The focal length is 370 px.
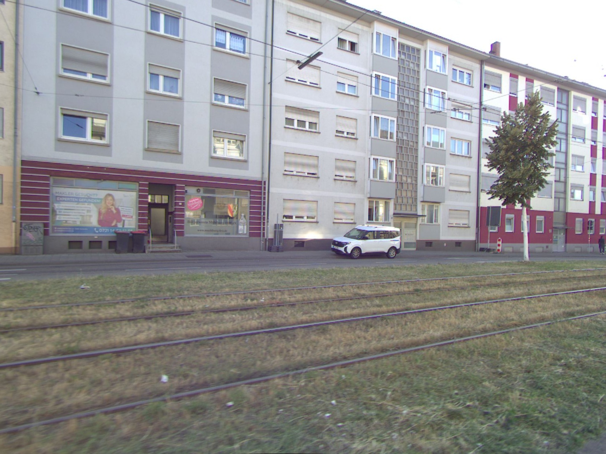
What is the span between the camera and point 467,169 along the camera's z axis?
31.4 meters

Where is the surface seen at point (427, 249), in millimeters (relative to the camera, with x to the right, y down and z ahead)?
(8927, 1575, 27327)

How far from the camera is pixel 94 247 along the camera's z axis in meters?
17.6

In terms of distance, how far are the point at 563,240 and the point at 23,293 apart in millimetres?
43725

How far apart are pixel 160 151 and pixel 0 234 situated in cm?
785

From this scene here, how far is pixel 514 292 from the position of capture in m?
9.21

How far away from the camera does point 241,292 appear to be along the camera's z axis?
8.45m

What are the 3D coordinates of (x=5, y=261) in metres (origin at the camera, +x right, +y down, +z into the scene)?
(-11.58, 1.31, 13.95)

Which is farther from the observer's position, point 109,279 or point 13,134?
point 13,134

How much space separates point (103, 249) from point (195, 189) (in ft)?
17.9

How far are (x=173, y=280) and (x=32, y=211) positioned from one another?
11.0 metres

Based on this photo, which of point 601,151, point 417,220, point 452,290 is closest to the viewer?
point 452,290

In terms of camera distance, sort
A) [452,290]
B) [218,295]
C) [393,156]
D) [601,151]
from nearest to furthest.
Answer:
[218,295] < [452,290] < [393,156] < [601,151]

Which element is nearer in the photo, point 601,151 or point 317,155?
point 317,155

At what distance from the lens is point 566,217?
125 feet

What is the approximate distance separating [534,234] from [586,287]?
29.2m

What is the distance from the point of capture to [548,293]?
9.10 meters

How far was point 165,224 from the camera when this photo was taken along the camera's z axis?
22.4m

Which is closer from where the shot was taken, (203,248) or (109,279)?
(109,279)

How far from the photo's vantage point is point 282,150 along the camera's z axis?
22.8 meters

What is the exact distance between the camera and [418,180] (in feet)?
93.6

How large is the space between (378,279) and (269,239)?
12424 millimetres

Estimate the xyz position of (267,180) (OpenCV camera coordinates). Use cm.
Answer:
(-212, -267, 2233)
